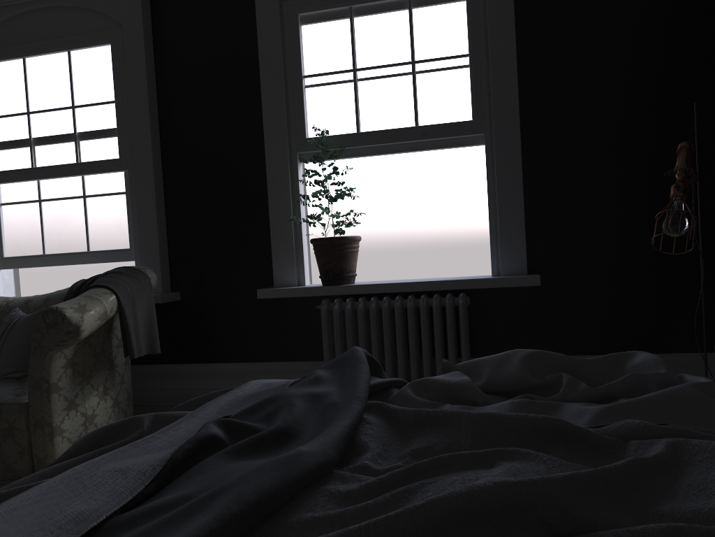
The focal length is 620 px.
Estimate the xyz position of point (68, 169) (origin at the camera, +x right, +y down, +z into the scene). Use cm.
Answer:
(-234, -90, 503)

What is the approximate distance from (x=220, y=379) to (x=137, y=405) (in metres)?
0.77

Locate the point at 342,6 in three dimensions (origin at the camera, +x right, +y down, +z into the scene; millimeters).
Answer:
(-108, -1972, 4457)

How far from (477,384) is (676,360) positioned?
3000mm

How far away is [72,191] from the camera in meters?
5.13

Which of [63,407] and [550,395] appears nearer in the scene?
[550,395]

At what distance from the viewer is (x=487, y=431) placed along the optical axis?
4.36 feet

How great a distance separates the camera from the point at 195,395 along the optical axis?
4.95m

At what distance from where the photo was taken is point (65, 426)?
11.3ft

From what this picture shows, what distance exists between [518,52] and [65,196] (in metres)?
3.75

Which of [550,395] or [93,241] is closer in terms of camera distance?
[550,395]

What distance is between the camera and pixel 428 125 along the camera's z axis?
4364 millimetres

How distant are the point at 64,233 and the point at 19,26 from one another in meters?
1.72

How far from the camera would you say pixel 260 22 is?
457 centimetres

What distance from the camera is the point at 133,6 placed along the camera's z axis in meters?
4.79

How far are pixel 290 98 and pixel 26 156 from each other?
2345mm

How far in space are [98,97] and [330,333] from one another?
2.69 m

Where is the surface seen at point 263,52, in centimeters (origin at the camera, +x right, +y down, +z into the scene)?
(-69, -169, 458)

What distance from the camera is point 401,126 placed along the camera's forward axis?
174 inches

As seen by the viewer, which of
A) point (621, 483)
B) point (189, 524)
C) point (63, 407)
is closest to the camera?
point (189, 524)

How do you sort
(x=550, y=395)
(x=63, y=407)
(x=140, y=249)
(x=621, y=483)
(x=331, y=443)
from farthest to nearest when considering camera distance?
(x=140, y=249)
(x=63, y=407)
(x=550, y=395)
(x=331, y=443)
(x=621, y=483)

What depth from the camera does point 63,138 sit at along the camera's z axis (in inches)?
199

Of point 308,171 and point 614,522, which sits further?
point 308,171
